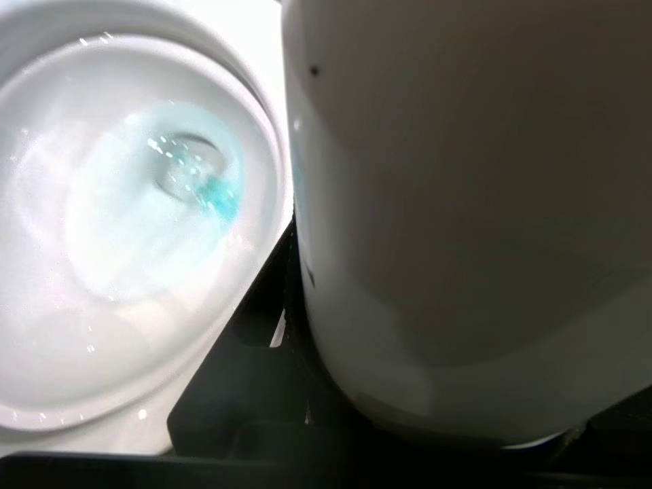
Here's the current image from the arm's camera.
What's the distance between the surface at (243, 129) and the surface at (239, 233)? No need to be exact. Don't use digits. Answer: Twelve centimetres.
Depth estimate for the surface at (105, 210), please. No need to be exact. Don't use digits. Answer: Fifty-three centimetres.
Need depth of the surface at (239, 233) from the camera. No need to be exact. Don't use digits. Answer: Fifty-two centimetres.
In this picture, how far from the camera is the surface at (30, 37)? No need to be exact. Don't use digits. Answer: Forty centimetres.
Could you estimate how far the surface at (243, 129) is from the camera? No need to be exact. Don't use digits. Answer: Forty-nine centimetres.
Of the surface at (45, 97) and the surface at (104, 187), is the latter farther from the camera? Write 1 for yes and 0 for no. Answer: 1
